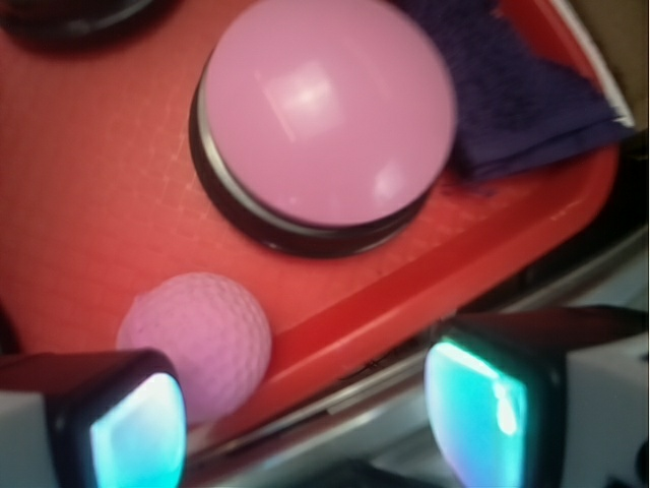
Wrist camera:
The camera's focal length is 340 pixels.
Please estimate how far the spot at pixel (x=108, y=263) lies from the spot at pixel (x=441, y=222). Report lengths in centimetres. About 11.8 cm, straight-line.
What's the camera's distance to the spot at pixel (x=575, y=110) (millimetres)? 117 mm or so.
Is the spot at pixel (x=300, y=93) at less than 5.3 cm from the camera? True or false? false
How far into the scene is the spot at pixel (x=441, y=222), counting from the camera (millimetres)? That's 124 mm.
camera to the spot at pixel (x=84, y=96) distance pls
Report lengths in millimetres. It's roughly 113 mm from the lens.
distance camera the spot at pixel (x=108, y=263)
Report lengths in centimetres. Somewhere near 10.9 cm.
